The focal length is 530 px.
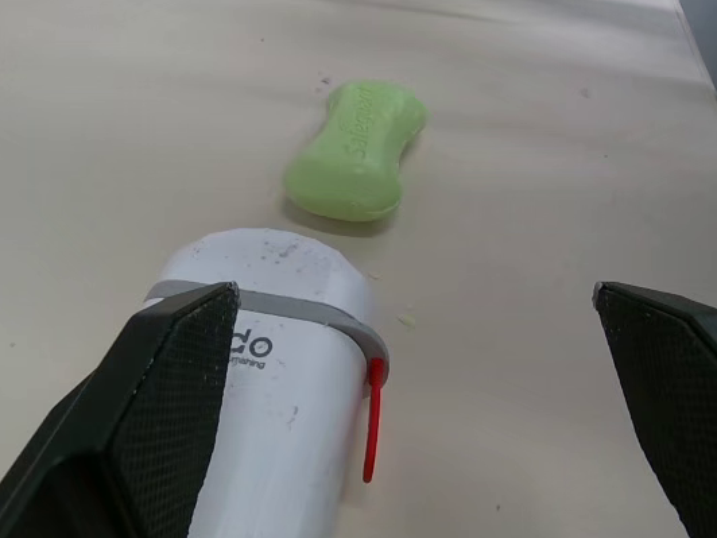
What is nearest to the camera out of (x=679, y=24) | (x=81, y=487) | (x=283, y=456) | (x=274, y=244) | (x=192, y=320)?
(x=81, y=487)

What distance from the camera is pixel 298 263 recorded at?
0.163 metres

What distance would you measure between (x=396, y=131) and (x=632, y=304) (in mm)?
169

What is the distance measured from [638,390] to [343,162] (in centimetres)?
15.6

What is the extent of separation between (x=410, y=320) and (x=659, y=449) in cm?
12.3

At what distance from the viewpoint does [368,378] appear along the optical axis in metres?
0.160

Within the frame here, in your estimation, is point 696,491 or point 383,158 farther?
point 383,158

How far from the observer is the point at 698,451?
69 millimetres

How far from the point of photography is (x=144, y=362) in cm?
6.7

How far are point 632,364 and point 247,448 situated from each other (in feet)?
0.273

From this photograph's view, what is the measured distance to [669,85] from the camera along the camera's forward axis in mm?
341

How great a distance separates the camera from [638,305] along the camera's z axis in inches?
3.40

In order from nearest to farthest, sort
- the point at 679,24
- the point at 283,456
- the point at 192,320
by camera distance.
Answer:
1. the point at 192,320
2. the point at 283,456
3. the point at 679,24

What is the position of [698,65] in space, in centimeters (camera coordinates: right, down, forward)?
(24.3, -14.5, 36.4)

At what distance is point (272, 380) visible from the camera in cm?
13.3

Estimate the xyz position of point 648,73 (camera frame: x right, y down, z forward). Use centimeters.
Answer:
(19.9, -13.4, 35.2)

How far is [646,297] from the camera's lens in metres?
0.086

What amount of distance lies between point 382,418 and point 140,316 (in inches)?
4.37

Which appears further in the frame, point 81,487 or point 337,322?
point 337,322

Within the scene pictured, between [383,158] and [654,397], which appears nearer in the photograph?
[654,397]

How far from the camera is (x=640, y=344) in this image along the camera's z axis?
0.280 ft

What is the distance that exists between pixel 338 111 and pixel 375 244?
0.221ft

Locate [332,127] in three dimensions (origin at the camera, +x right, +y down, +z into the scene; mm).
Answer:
(-12, -64, 237)
